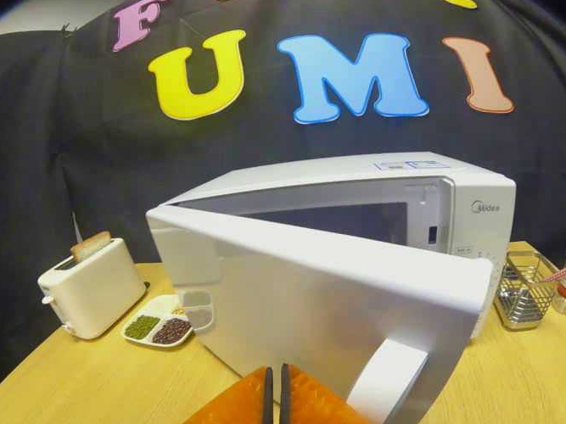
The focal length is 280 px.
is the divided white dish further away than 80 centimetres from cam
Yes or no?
no
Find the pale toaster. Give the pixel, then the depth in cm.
<93, 297>, 40.9 centimetres
